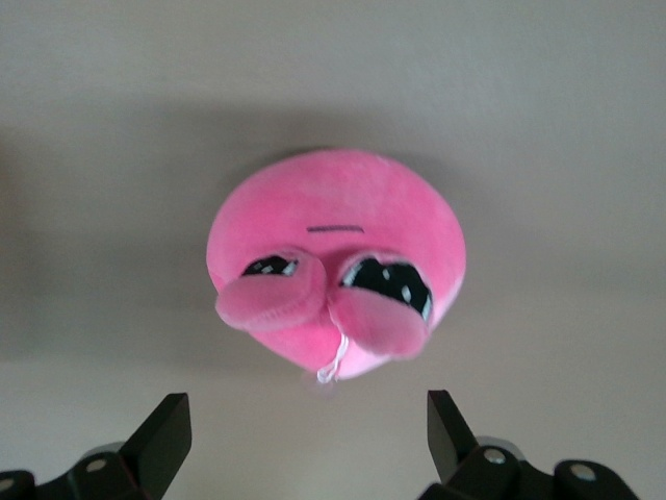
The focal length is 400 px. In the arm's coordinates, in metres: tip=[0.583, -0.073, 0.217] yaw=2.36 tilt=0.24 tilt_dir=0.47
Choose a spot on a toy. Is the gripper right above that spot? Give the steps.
Toy: at (333, 261)
Spot straight below the gripper: (324, 314)
Offset right in the picture ≈ 0.004 m
Offset up in the picture ≈ 0.024 m
Picture right, in the arm's axes = (cos(yaw), sin(yaw)) = (cos(2.36), sin(2.36)) = (-0.710, 0.704)
Picture up, in the arm's axes = (-sin(yaw), cos(yaw)) = (-0.704, -0.710)
Move = offset right · picture right + offset up · picture up = 0.004 · (-0.710, 0.704) + 0.024 · (-0.704, -0.710) = (-0.020, -0.014) m
New position = tip + move = (0.583, -0.073) + (-0.020, -0.014) = (0.563, -0.087) m
Distance to move = √((-0.020)² + (-0.014)²) = 0.024 m
Lined up (within 0.02 m)? 0.024 ≥ 0.02, so no
